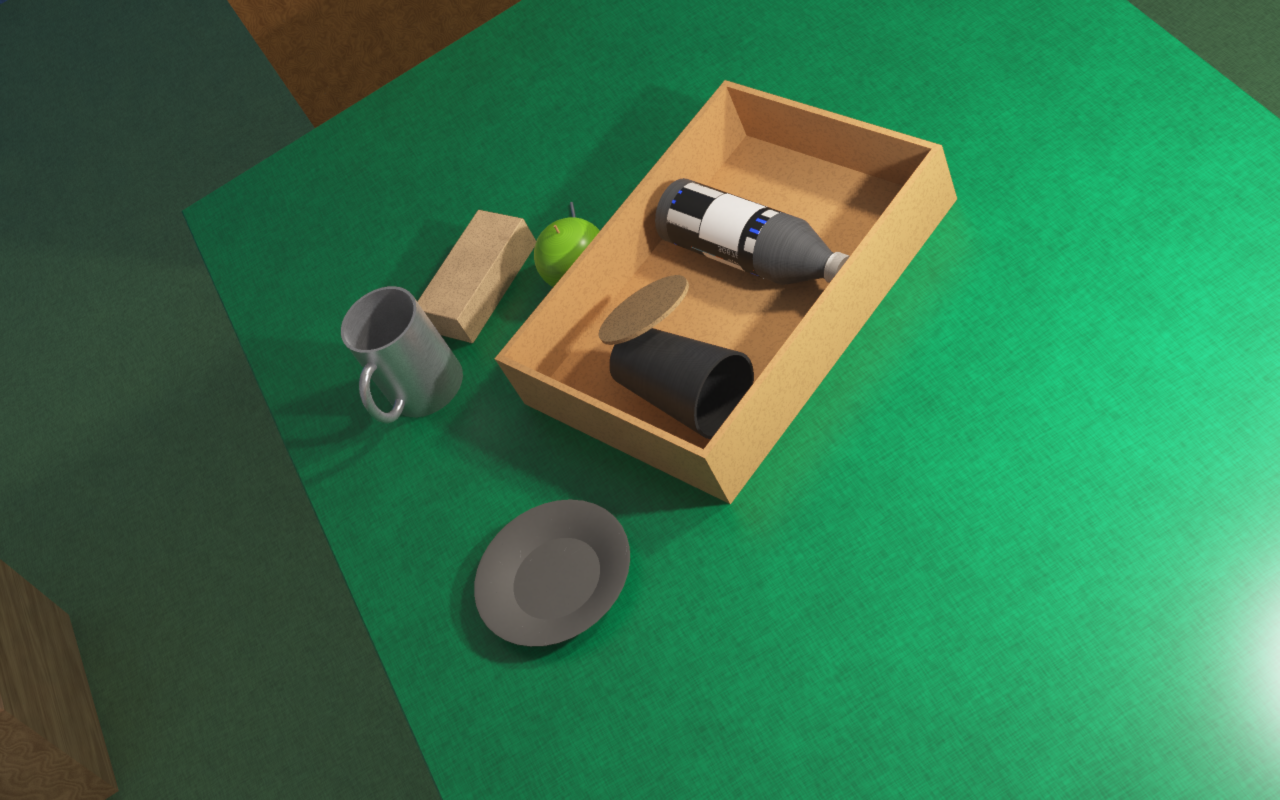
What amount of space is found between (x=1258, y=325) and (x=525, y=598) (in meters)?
0.67

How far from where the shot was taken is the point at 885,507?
4.770ft

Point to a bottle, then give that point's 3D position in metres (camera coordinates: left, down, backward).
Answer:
(744, 234), at (-0.098, -0.156, -1.604)

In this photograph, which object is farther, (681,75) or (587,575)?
(681,75)

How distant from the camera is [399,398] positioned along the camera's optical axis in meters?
1.68

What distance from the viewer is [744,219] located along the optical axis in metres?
1.61

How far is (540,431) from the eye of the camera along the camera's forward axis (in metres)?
1.63

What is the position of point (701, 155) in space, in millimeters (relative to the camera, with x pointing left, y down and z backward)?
(-62, -248, -1724)

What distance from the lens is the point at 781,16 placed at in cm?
186.4

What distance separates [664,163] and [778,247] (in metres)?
0.17

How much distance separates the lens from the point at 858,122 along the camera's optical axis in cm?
162.4

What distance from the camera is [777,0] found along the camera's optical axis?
1882mm

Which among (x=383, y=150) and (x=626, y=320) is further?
(x=383, y=150)

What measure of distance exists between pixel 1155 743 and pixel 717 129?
2.527ft

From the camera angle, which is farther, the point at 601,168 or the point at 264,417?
the point at 264,417

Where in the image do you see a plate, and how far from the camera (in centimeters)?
(552,572), 152.7 centimeters

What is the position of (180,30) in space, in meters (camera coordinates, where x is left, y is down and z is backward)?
(1.052, -0.846, -3.900)

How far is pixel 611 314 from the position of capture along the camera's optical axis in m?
1.61

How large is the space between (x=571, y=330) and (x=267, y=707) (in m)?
1.28
